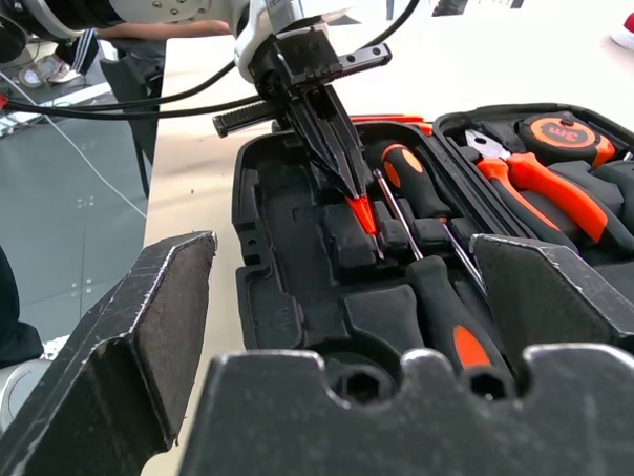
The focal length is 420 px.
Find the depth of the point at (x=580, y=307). 6.5 cm
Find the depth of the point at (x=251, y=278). 20.1 cm
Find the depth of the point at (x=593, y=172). 27.3 cm
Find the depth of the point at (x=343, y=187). 25.3 cm
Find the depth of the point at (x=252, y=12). 23.1 cm
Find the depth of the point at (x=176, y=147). 35.9 cm
